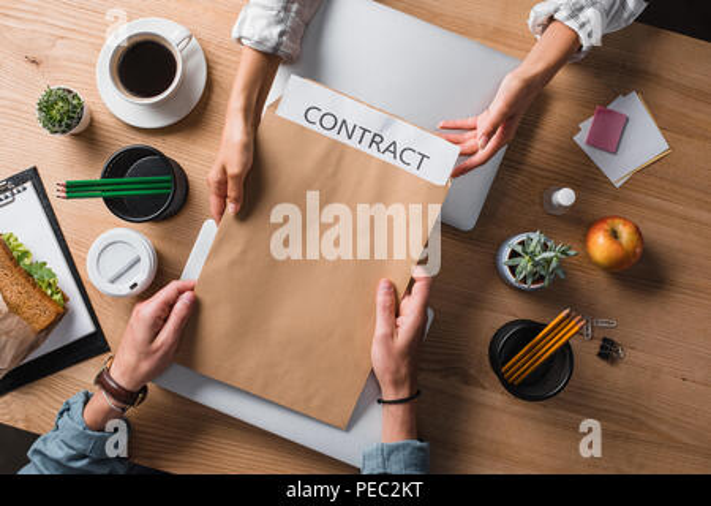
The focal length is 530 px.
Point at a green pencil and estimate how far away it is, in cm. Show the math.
Position in the image: (109, 193)
Opposite edges: (57, 195), (171, 190)
Size in pixels = sqrt((171 - 57)^2 + (195 - 190)^2) = 114 px
True size ≈ 13.8 cm
Depth = focal length * true size / size in pixels = 530 * 13.8 / 114 = 64.2 cm
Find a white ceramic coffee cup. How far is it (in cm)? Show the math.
Position in the image: (169, 45)
Opposite edges: (114, 87), (191, 33)
Size in pixels = sqrt((191 - 114)^2 + (87 - 33)^2) = 94 px
True size ≈ 12.1 cm
Depth = focal length * true size / size in pixels = 530 * 12.1 / 94 = 68.2 cm
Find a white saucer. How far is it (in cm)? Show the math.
Position in the image: (169, 105)
Opposite edges: (98, 59), (199, 98)
Size in pixels = sqrt((199 - 98)^2 + (98 - 59)^2) = 108 px
True size ≈ 14.2 cm
Depth = focal length * true size / size in pixels = 530 * 14.2 / 108 = 69.7 cm
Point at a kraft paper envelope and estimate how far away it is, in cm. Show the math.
Position in the image: (310, 286)
Opposite edges: (256, 394), (367, 106)
Size in pixels = sqrt((367 - 256)^2 + (394 - 106)^2) = 309 px
True size ≈ 36.7 cm
Depth = focal length * true size / size in pixels = 530 * 36.7 / 309 = 62.9 cm
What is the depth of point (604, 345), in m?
0.714
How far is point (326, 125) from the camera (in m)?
0.610
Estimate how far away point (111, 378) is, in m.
0.662
